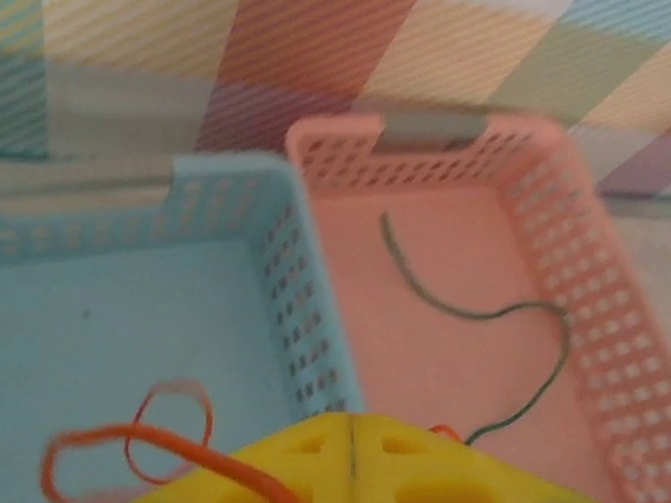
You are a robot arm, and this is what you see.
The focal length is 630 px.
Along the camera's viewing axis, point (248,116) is 38.2 centimeters out.
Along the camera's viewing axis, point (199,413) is 34.3 centimeters out.
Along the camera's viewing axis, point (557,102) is 41.7 centimeters out.
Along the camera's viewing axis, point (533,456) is 40.7 centimeters out.
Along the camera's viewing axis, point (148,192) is 31.2 centimeters out.
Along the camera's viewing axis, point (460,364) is 41.5 centimeters out.
